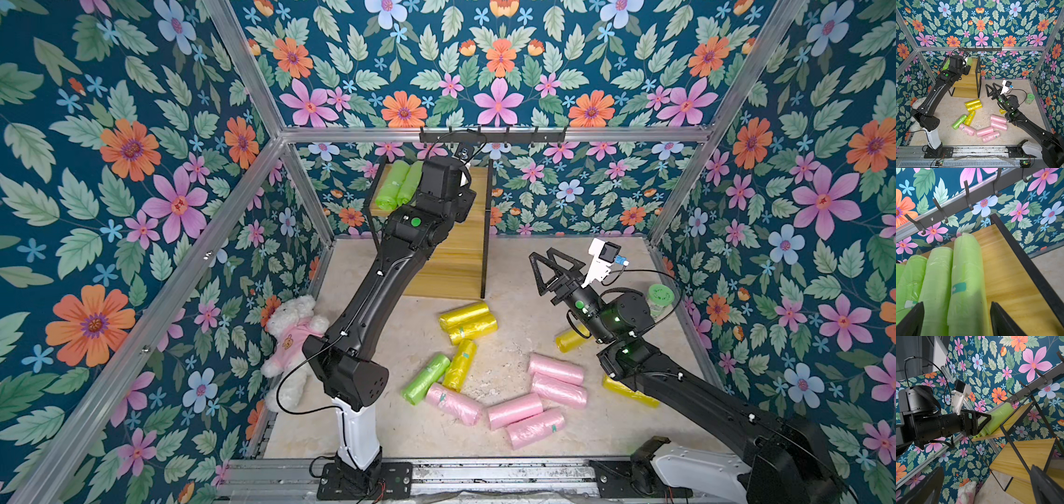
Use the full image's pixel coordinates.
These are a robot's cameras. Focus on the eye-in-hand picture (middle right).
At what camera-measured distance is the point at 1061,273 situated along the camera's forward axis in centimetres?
51.3

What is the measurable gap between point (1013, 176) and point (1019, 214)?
0.508ft

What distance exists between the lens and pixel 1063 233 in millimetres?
588

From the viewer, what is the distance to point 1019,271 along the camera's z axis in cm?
16.9

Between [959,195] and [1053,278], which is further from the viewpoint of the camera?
[1053,278]

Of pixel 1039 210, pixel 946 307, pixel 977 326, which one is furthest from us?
pixel 1039 210

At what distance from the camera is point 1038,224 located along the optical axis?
0.492m

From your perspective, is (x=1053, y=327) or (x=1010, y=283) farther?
(x=1010, y=283)

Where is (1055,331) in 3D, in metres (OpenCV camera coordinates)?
(0.075, 0.076, 0.124)

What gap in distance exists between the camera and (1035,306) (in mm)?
139

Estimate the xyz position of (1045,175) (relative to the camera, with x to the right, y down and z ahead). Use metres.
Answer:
(0.190, -0.217, 0.351)

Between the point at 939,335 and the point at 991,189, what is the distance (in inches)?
12.42

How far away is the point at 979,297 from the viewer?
11.6cm

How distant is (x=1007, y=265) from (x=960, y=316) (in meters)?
0.109

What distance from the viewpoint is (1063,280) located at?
1.623 ft

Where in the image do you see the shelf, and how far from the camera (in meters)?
[1014, 284], 0.159 meters

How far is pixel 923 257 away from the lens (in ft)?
0.568

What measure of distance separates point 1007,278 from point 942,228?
0.887 ft
